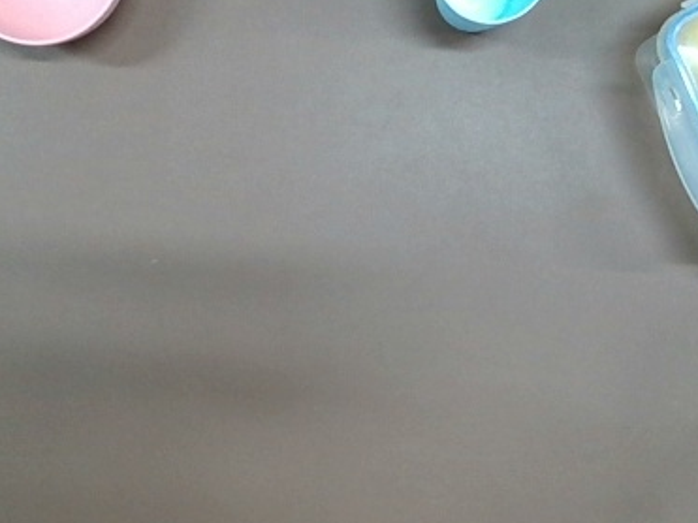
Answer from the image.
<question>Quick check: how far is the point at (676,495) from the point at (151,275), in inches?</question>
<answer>I'd say 18.5 inches.</answer>
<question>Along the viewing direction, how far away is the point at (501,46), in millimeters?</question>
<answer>About 561 millimeters.</answer>
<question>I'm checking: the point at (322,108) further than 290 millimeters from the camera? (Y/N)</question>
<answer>Y</answer>
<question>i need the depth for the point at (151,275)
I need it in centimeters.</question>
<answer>Estimated at 58.2 centimeters.</answer>
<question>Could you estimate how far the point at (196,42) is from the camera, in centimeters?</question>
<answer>Approximately 56.2 centimeters.</answer>
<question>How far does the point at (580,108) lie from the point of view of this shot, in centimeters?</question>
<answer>Its depth is about 56.5 centimeters.</answer>
